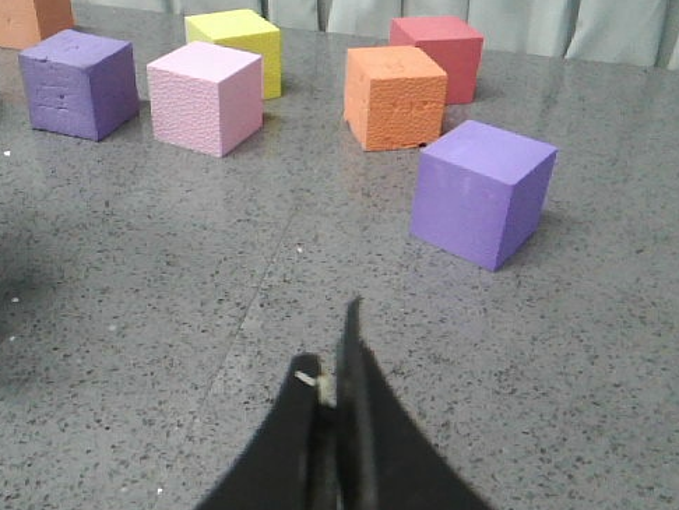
Question: From where the camera is, is the spot at pixel (675, 274) the more distant one compared to the spot at pixel (418, 433)? Reply YES or NO.
Answer: YES

Question: checking depth order, the spot at pixel (457, 187) or the spot at pixel (524, 88) nearer the camera?
Answer: spot at pixel (457, 187)

Question: I'd like to know the distance between the spot at pixel (457, 187) and the spot at pixel (675, 274). Report lengths in inches.
Answer: 5.6

Question: How far is the spot at pixel (327, 386) from me, looking through this camera (inches)?
Answer: 4.4

Question: Which one is more distant from the lens: the spot at pixel (470, 415) or the spot at pixel (447, 239)?
Answer: spot at pixel (447, 239)

